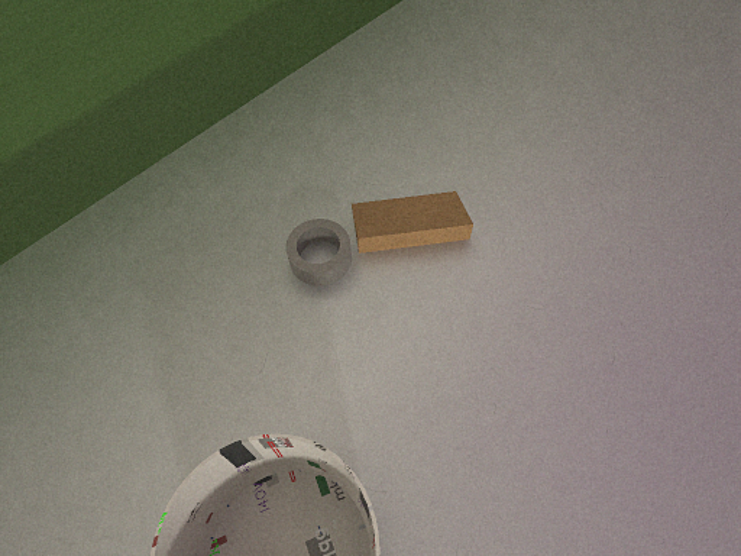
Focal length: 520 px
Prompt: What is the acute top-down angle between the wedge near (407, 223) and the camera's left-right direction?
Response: approximately 8°

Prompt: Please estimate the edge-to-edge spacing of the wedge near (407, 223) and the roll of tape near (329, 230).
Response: approximately 0.6 cm

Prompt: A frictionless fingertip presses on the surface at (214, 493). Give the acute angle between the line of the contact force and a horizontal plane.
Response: approximately 3°

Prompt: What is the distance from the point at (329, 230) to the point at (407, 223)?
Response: approximately 5.9 cm

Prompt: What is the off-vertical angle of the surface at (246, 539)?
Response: approximately 90°

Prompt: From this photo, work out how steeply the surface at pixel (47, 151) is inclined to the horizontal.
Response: approximately 90°

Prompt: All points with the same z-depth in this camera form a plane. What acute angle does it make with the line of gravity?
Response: approximately 60°

